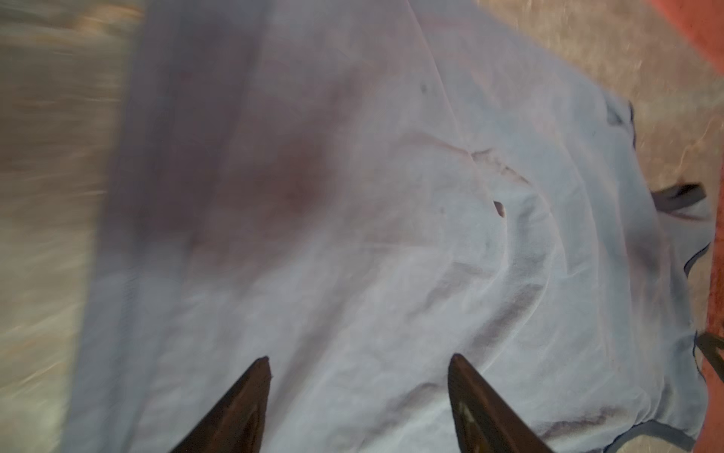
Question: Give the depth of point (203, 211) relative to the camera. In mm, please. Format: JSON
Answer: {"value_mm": 150}

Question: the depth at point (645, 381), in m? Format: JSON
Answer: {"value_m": 0.346}

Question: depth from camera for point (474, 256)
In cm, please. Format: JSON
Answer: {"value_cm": 22.6}

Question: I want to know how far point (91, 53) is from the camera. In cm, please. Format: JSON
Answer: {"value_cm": 13.1}

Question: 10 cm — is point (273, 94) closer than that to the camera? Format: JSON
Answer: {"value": false}

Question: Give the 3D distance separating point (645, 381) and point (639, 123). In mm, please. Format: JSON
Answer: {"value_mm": 325}

